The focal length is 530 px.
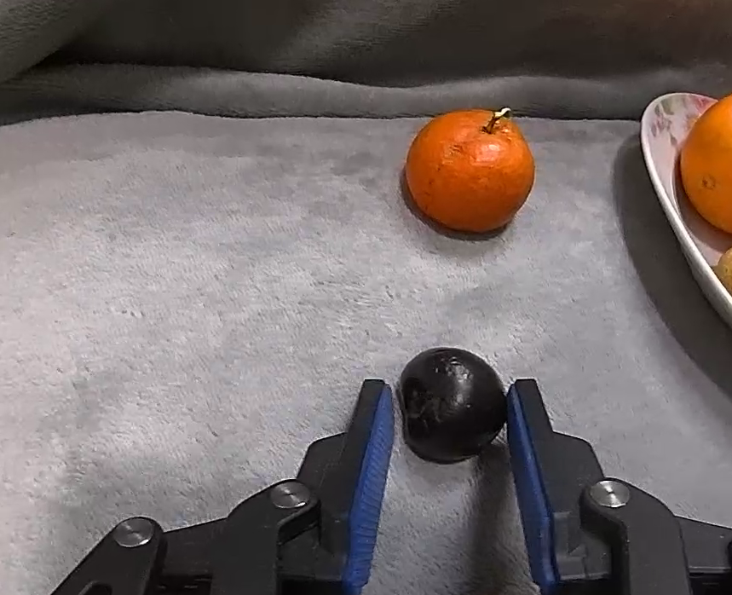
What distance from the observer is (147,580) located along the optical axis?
0.065 meters

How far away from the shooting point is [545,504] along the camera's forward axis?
7.8 centimetres

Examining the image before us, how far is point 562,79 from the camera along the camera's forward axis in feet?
0.723

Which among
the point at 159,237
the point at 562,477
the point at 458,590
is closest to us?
the point at 562,477

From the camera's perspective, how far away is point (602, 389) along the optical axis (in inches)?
5.61

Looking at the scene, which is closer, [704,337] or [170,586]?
[170,586]

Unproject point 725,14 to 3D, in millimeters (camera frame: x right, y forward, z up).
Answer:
(177, 189, 143)

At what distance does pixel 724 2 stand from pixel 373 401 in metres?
0.248

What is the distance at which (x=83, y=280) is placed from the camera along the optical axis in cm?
12.9

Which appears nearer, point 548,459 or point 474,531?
point 548,459

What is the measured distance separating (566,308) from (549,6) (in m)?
0.122

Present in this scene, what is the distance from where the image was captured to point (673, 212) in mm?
148

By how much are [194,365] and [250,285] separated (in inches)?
1.09

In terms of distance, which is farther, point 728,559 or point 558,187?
point 558,187

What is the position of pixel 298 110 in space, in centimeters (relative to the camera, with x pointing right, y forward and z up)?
(-2.7, 18.8, 7.0)

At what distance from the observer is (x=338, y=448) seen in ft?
0.322

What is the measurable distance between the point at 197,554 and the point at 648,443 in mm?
125

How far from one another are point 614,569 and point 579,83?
227 mm

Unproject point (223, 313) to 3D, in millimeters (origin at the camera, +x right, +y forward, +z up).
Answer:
(-37, 134, -4)

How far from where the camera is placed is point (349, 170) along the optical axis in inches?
6.74

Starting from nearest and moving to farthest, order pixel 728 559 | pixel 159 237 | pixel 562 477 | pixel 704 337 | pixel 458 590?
pixel 728 559 < pixel 562 477 < pixel 458 590 < pixel 159 237 < pixel 704 337

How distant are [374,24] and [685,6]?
0.484ft

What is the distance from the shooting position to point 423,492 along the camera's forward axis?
118mm
